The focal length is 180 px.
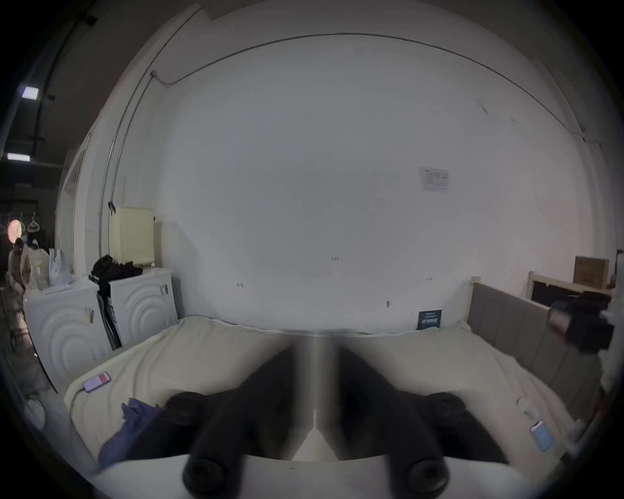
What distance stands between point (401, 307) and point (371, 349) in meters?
0.364

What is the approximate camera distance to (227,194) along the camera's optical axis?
1.181m

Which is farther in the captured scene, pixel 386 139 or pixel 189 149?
pixel 189 149

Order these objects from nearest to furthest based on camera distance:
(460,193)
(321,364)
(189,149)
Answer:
1. (321,364)
2. (460,193)
3. (189,149)

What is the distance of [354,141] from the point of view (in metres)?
1.032

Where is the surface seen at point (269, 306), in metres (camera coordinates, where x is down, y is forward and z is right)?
(0.372, 1.172, -0.281)

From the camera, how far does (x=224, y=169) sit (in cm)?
117.5

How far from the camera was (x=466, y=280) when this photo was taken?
96.5 centimetres

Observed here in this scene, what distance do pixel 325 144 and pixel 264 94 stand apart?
2.382 feet

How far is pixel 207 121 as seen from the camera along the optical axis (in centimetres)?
117.7

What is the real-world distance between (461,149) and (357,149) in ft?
2.672

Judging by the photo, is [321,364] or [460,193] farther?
[460,193]

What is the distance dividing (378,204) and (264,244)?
0.748 m

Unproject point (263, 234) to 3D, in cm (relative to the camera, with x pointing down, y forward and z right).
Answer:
(-10.0, 115.5, -31.5)

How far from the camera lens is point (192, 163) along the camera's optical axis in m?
1.221

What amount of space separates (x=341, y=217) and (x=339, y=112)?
2.441ft

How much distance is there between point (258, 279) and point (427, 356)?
3.553 ft

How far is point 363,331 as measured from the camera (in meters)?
1.087

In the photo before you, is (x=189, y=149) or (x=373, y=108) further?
(x=189, y=149)

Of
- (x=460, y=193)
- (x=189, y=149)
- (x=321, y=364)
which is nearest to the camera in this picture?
(x=321, y=364)

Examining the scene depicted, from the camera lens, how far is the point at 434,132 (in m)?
0.940

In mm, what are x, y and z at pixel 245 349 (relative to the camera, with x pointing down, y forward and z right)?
(511, 823, -345)

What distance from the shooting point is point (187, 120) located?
1.212 m
